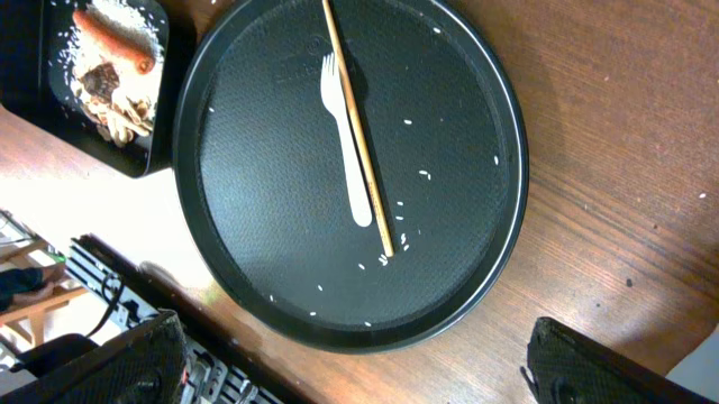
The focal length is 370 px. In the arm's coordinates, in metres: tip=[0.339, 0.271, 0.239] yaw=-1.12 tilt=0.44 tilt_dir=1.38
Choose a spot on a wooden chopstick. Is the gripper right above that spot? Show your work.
Wooden chopstick: at (356, 124)
Spot straight below the gripper: (456, 197)
Error right in the image ≈ -0.090 m
Error up in the image ≈ 0.064 m
Image right, in the arm's axes = (cos(yaw), sin(yaw)) = (cos(-1.12), sin(-1.12)) = (0.436, -0.900)
Image up, in the arm's axes = (-sin(yaw), cos(yaw)) = (0.900, 0.436)
Move = error right × image right + error up × image up = -0.090 × (0.436, -0.900) + 0.064 × (0.900, 0.436) = (0.018, 0.109) m
Target = tip + move = (0.339, 0.271) + (0.018, 0.109) = (0.357, 0.380) m
Distance to move = √(0.018² + 0.109²) = 0.110 m
Lined up (within 0.02 m)? 0.110 ≥ 0.02, so no
